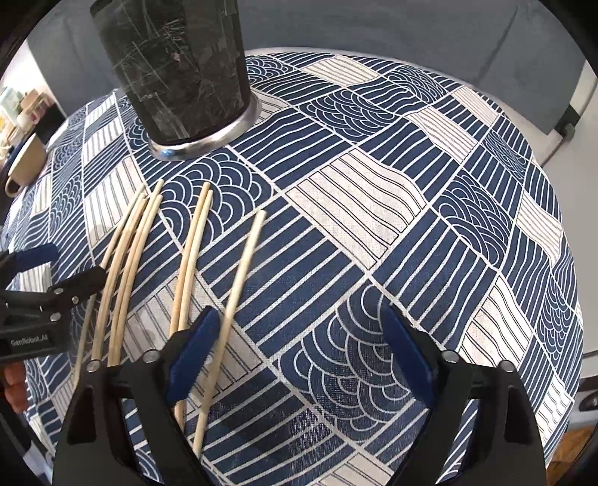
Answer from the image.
- pixel x=168, y=348 range from camera: 7 cm.
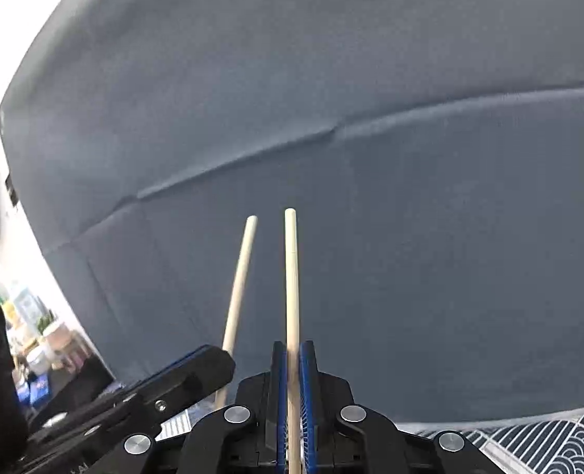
- pixel x=240, y=370 range from camera: 36 cm.
